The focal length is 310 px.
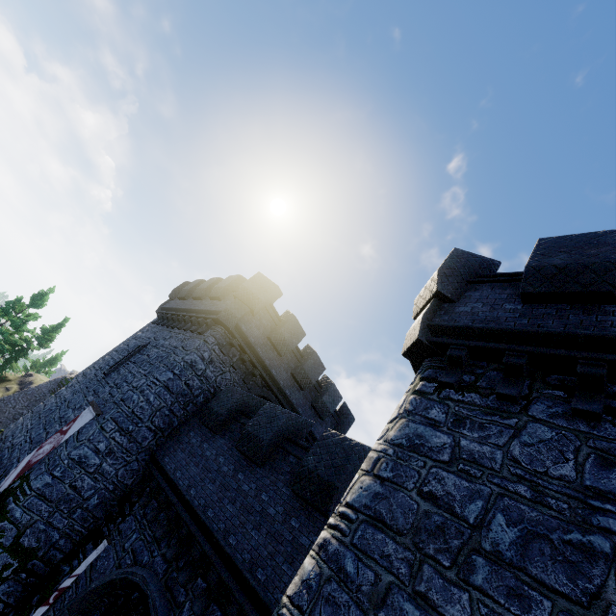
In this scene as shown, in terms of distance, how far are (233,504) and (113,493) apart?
624 cm

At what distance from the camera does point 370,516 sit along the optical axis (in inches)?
184

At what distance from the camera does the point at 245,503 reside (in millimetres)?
8539

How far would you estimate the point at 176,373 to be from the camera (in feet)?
43.2

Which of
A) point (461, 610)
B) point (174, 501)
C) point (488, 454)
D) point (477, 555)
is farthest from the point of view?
point (174, 501)

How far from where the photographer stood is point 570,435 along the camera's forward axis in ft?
14.3

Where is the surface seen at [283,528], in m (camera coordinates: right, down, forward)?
(-0.60, 5.36, 7.47)

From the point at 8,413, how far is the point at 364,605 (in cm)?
4026

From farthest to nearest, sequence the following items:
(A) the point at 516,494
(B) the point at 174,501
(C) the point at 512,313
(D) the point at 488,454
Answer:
(B) the point at 174,501
(C) the point at 512,313
(D) the point at 488,454
(A) the point at 516,494

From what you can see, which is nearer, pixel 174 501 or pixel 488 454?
pixel 488 454

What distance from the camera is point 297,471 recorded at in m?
8.12

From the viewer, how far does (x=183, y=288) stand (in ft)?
69.7

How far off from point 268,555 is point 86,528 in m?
8.48

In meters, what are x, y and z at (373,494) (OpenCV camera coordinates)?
(1.05, 2.98, 4.93)

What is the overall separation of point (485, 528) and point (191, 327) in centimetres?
1518

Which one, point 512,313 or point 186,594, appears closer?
point 512,313

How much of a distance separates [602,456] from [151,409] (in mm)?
13440

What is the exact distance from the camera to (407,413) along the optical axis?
589cm

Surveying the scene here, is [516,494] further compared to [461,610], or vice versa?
[516,494]

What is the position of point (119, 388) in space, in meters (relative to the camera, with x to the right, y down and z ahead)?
(-8.47, 3.62, 13.87)

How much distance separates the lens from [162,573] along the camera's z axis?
336 inches

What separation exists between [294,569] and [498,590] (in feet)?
15.5

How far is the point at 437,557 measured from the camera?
3914 millimetres
